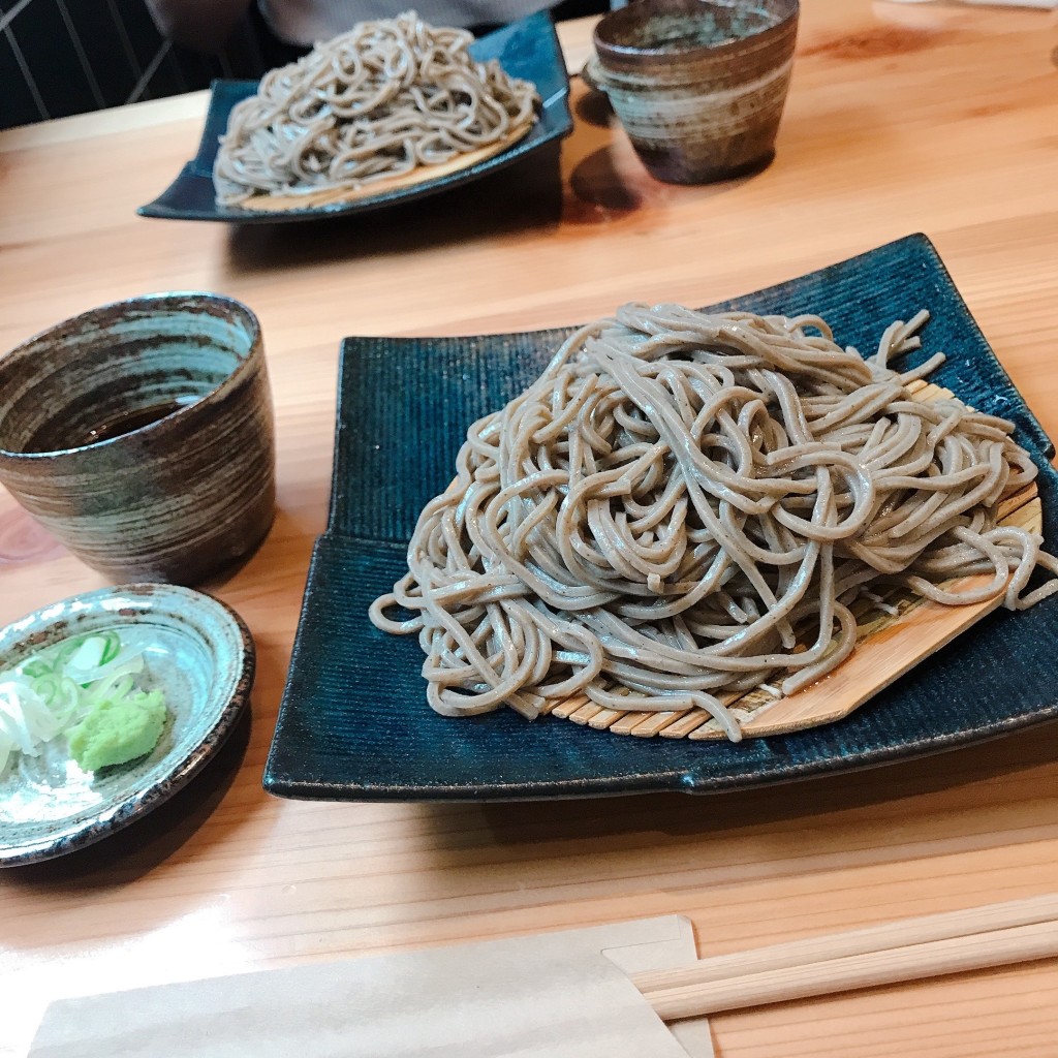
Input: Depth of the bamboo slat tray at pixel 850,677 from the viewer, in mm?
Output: About 376 mm.
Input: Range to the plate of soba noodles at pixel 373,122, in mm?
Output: Depth: 636 mm.
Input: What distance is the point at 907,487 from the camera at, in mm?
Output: Close to 401 mm.
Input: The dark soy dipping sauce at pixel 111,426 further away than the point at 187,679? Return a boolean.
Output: true
